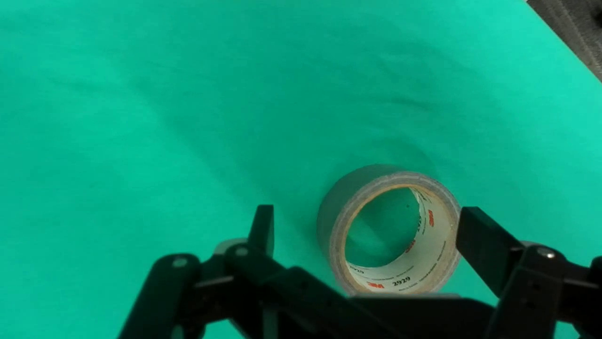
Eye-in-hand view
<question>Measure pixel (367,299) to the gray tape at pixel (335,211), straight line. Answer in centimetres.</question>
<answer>Best guess: 14.2 cm.</answer>
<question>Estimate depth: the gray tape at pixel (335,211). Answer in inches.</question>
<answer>Roughly 9.4 in.</answer>
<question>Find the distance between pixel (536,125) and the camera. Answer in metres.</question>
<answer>Its depth is about 0.290 m.</answer>
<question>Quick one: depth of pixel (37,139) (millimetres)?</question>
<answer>243 mm or so.</answer>
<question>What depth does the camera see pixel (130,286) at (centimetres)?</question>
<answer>I'd estimate 26.8 cm.</answer>
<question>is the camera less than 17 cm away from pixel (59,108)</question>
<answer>no</answer>
